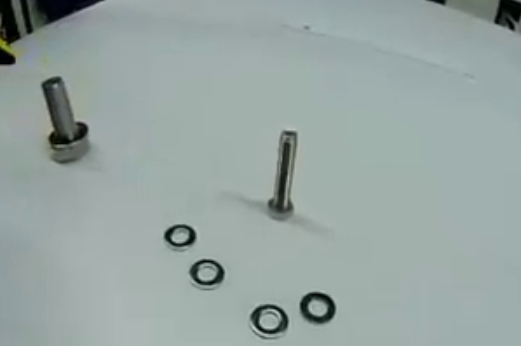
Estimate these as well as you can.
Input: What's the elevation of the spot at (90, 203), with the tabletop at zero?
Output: Its height is 0 centimeters.
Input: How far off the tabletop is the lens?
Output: It's 17 centimeters up.
